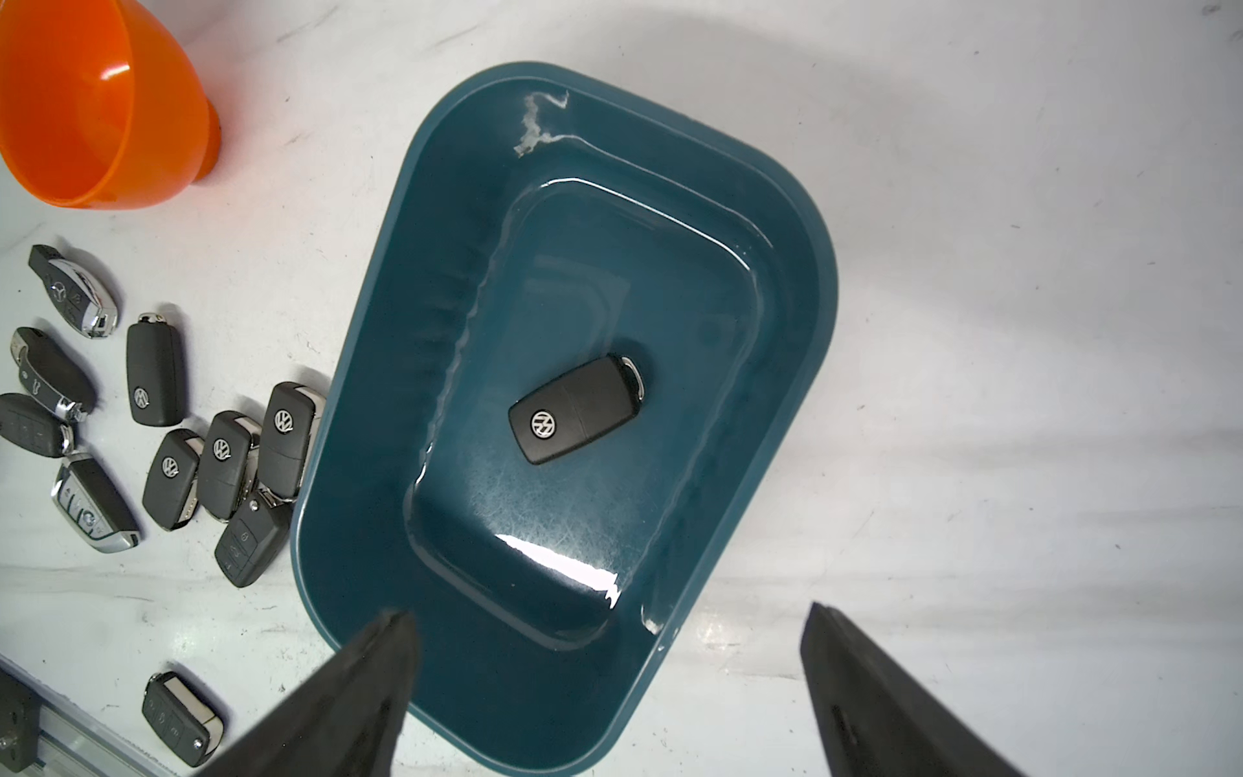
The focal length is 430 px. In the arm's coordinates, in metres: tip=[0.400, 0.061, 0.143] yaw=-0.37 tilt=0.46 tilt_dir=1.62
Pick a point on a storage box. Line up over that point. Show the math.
Storage box: at (376, 337)
Spot straight below the gripper: (657, 484)
Offset right in the image: about -0.119 m
Offset up in the image: about 0.066 m
Image right, in the arm's axes = (cos(yaw), sin(yaw)) = (cos(-0.37), sin(-0.37)) = (0.932, -0.362)
Image up, in the arm's axes = (-sin(yaw), cos(yaw)) = (0.362, 0.932)
Move = offset right * image right + offset up * image up = -0.119 * (0.932, -0.362) + 0.066 * (0.362, 0.932) = (-0.087, 0.105) m
Target = tip + move = (0.400, 0.061) + (-0.087, 0.105) = (0.313, 0.166) m
Length of the move = sqrt((-0.087)^2 + 0.105^2) = 0.136 m
Lined up before moving (within 0.02 m)? 0.136 >= 0.02, so no
